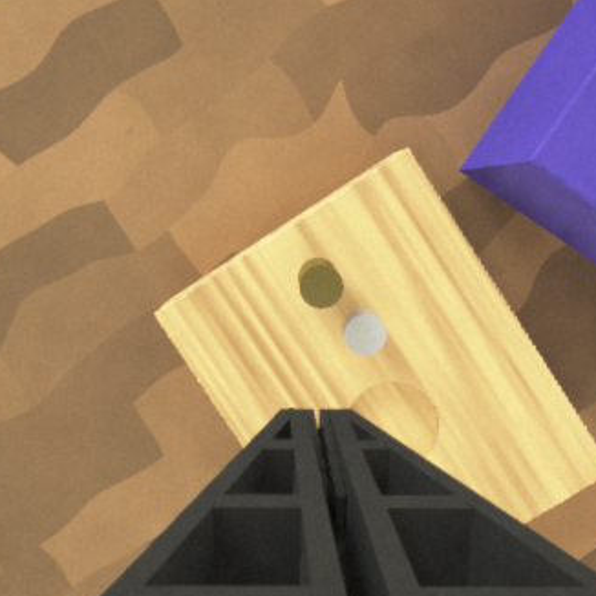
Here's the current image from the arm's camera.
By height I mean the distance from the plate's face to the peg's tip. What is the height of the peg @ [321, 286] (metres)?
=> 0.022
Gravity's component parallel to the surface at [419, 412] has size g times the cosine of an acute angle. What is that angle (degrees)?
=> 90
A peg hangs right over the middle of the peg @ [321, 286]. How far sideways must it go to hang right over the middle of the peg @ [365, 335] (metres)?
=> 0.021
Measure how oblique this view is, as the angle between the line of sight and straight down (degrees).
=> 9
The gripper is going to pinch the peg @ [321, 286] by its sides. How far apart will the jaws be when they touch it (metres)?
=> 0.012
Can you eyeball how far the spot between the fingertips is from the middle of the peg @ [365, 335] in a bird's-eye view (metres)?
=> 0.018
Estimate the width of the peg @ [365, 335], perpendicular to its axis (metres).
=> 0.012
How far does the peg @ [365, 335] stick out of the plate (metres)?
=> 0.010
